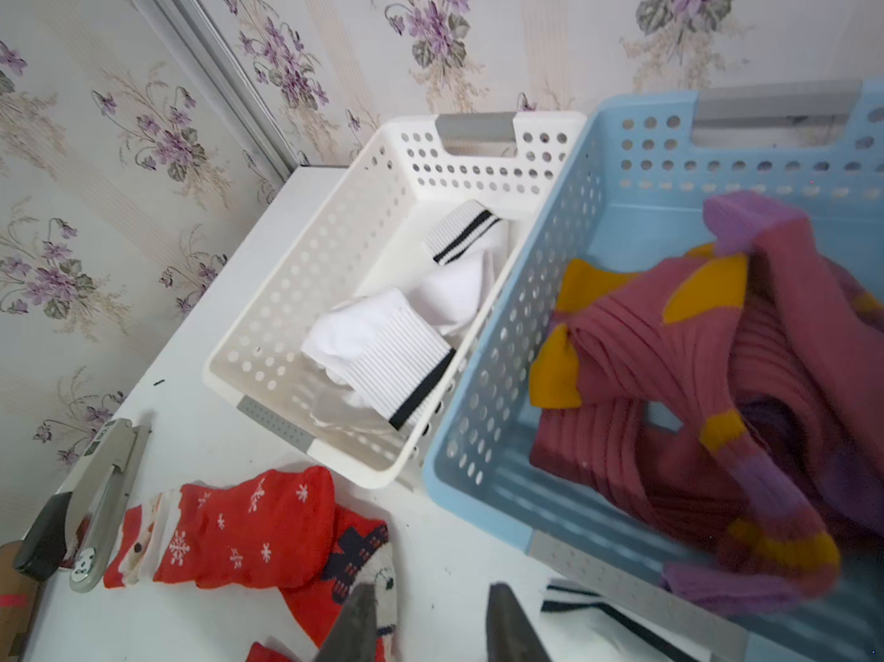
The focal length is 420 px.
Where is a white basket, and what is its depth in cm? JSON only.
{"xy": [359, 251], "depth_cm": 43.1}
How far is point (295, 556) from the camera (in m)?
0.29
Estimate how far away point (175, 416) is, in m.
0.46
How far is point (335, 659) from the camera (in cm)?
7.1
